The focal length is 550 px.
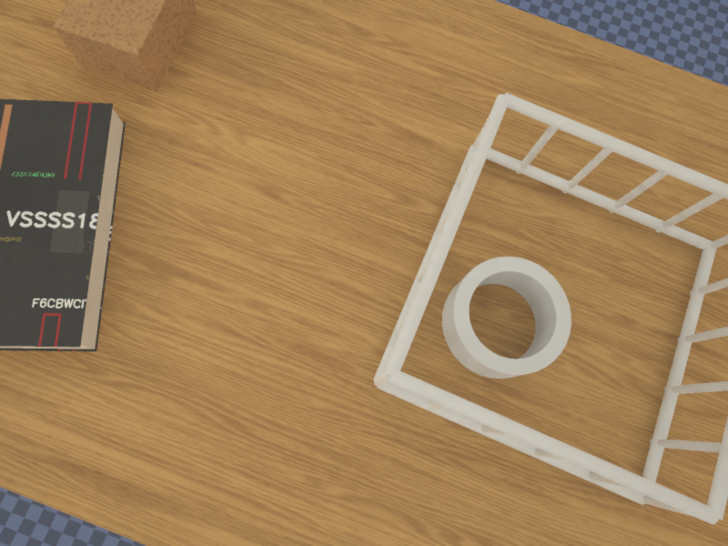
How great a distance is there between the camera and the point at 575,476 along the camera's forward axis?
48.7 cm

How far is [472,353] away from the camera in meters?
0.459

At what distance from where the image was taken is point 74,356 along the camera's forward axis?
48.3cm

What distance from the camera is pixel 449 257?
530mm

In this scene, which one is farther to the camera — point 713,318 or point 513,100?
point 713,318

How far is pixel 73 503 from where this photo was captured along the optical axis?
453mm

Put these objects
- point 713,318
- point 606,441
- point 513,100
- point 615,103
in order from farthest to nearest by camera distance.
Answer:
point 615,103 → point 713,318 → point 606,441 → point 513,100

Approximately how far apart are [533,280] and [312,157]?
0.791 feet

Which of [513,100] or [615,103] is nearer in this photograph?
[513,100]

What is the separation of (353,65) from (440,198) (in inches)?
6.71

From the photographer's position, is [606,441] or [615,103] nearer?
[606,441]

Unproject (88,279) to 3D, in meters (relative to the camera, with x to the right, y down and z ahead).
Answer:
(-0.232, 0.006, 0.466)

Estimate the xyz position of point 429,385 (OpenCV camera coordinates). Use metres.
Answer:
(0.048, 0.081, 0.399)

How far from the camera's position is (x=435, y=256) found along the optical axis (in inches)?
16.63

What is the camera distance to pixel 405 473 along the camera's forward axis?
477 mm

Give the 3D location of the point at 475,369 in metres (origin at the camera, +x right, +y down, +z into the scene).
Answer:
(0.099, 0.086, 0.491)

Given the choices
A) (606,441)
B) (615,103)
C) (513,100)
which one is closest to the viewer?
(513,100)

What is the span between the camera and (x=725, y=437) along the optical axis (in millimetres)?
407

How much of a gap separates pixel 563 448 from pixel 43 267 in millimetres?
439

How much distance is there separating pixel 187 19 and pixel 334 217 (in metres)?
0.258

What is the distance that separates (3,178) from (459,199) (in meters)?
0.394

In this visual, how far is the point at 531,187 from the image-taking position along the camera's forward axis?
0.554 metres

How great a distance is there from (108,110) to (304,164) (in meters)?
0.184
